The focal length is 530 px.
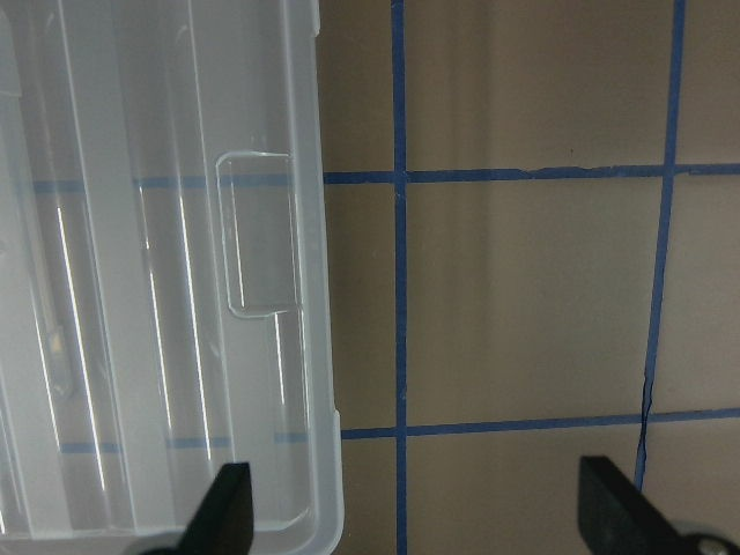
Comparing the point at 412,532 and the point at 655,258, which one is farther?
the point at 412,532

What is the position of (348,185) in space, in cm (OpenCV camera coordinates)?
(-2.4, -7.6, 45.7)

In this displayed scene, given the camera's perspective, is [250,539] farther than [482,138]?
No

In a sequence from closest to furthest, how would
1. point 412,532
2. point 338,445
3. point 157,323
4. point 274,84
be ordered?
point 338,445
point 274,84
point 157,323
point 412,532

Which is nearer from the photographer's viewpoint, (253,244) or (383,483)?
(253,244)

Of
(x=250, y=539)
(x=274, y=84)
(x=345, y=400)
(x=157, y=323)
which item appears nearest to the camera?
(x=250, y=539)

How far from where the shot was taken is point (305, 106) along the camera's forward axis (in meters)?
0.27

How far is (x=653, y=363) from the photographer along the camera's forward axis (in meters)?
0.51

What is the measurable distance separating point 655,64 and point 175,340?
477mm

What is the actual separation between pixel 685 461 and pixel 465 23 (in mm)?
473

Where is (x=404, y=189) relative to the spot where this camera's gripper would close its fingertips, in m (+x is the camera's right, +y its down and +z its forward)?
(0.013, -0.133, 0.301)

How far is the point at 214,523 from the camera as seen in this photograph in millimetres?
115

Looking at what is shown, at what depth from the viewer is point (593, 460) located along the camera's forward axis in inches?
5.52

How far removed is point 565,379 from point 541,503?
0.13 metres

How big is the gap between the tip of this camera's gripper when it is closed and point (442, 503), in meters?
0.41

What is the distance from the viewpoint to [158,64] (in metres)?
0.43

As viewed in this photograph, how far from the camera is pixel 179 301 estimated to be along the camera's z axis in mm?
465

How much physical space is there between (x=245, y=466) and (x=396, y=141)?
35.3 centimetres

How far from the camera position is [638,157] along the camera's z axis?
468mm

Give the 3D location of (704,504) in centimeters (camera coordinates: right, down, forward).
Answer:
(34.1, 24.0, 55.2)

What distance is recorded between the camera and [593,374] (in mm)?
511

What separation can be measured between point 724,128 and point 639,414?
27.6 centimetres

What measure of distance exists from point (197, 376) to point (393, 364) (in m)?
0.18

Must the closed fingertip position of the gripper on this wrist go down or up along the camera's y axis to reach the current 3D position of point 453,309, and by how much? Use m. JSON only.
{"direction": "up", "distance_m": 0.028}

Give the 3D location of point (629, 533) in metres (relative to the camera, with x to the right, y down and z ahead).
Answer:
(0.056, 0.057, 0.117)

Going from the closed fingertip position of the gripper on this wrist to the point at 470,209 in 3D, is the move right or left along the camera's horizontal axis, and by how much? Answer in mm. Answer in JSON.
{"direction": "right", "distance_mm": 71}

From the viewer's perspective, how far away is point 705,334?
0.51 metres
